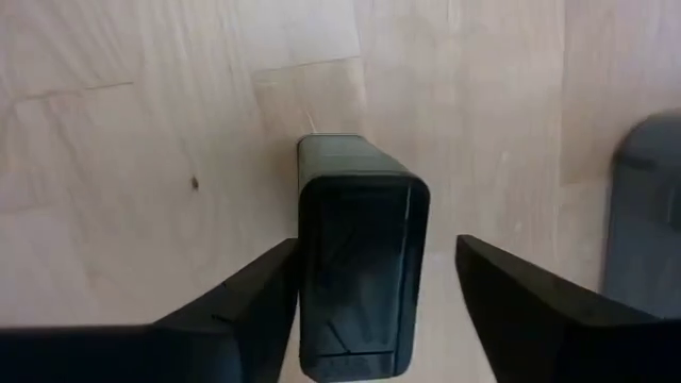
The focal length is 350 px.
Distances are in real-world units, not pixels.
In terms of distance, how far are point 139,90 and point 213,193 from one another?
5.1cm

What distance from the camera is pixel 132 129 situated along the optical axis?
0.144m

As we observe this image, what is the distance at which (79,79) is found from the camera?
5.37 inches

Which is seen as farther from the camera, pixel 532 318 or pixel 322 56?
pixel 322 56

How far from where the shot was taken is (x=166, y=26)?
0.135 meters

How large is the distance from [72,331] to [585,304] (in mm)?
80

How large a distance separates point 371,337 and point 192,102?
116 millimetres

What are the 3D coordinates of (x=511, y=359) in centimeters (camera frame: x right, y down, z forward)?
(3.7, 3.6, 7.4)

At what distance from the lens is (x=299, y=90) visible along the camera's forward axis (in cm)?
14.8

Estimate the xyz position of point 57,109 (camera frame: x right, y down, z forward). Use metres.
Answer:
(-0.115, -0.035, 0.138)

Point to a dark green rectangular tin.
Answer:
(362,270)

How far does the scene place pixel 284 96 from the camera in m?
0.148

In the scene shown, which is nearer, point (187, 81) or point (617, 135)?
point (187, 81)

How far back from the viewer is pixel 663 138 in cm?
16.2

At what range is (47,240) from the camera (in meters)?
0.152

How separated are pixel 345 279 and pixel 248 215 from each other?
0.088 meters

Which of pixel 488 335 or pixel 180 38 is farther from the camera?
pixel 180 38

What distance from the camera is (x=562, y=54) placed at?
15.7cm
